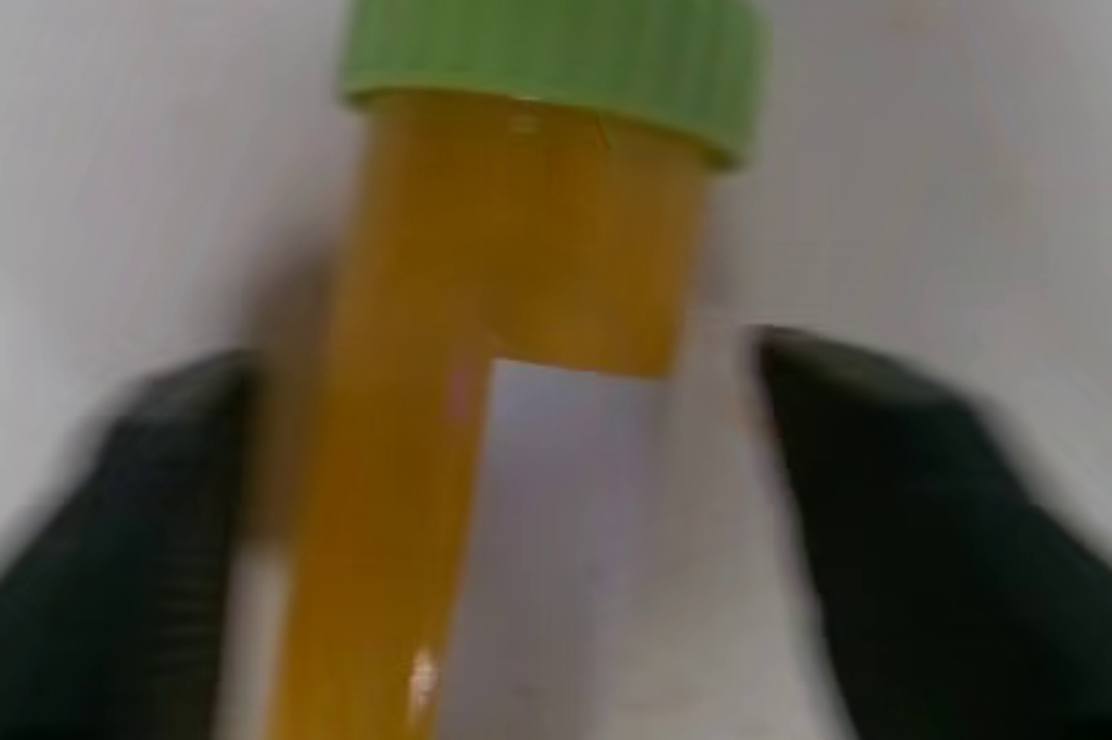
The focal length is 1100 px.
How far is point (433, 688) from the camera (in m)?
0.089
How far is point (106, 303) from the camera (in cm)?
11.1
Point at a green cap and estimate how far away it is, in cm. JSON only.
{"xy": [550, 20], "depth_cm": 8.2}
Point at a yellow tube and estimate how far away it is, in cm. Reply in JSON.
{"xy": [525, 228], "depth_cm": 8.5}
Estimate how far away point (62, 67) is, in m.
0.111
